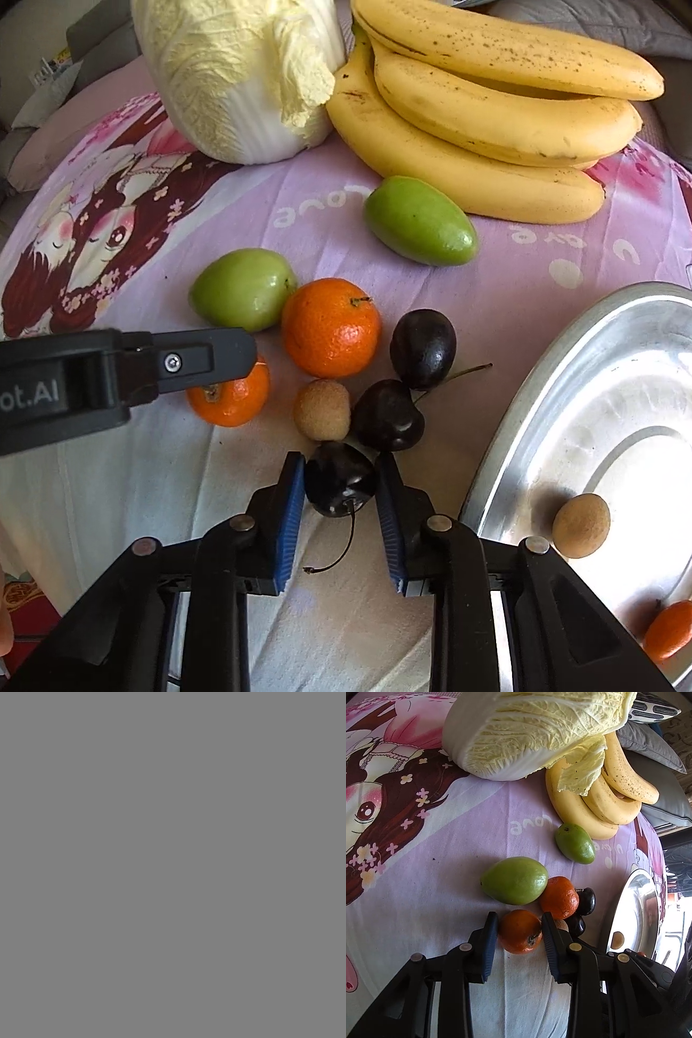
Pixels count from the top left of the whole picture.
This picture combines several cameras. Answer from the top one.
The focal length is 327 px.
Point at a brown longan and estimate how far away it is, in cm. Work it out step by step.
Pixel: (322, 410)
Opposite edges: (321, 380), (321, 441)
Apparent size = 441 - 380 = 61 px
True size ≈ 2.4 cm
Depth = focal length · true size / apparent size = 327 · 2.4 / 61 = 12.9 cm
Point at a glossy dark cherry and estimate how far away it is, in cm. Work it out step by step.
Pixel: (339, 479)
Opposite edges: (312, 455), (363, 505)
Apparent size = √((363 - 312)² + (505 - 455)²) = 71 px
True size ≈ 2.7 cm
Depth = focal length · true size / apparent size = 327 · 2.7 / 71 = 12.4 cm
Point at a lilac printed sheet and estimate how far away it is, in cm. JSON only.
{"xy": [244, 212], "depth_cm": 17.4}
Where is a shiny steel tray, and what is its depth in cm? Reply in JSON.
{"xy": [516, 425], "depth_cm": 9.2}
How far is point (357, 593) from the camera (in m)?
0.116
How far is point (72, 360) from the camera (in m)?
0.044
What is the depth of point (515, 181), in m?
0.127
